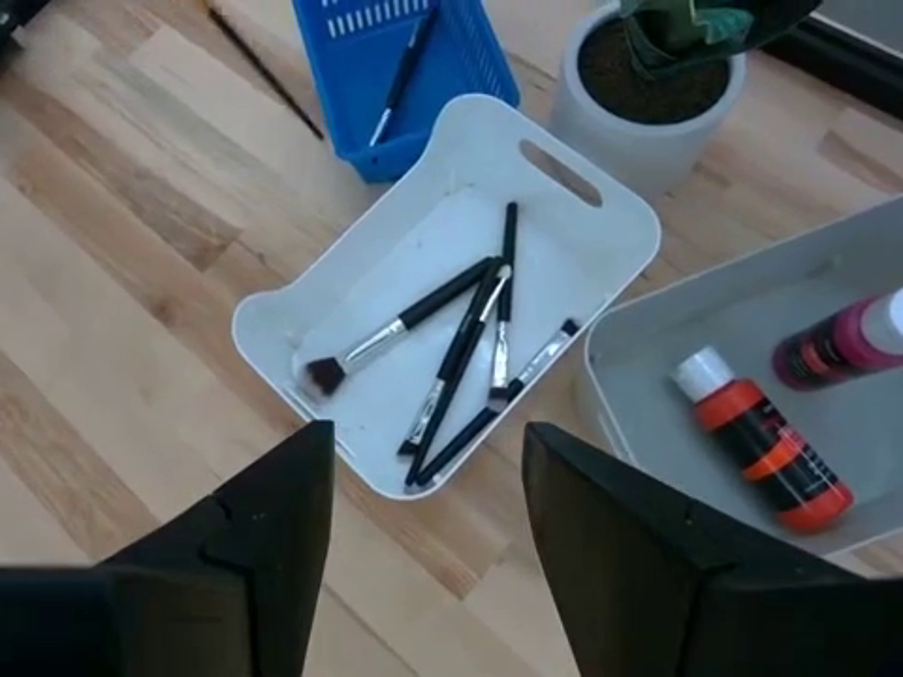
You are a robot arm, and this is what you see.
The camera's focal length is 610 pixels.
Query: Quick one: is the red bottle at pixel (792, 478) under 6.6 centimetres wide?
Result: yes
Query: the depth at the red bottle at pixel (792, 478)? In cm, please. Roughly is fine.
Result: 30
Query: Which sits in front relative to the camera, the pink bottle at pixel (875, 337) or the white tray at pixel (429, 228)?
Result: pink bottle
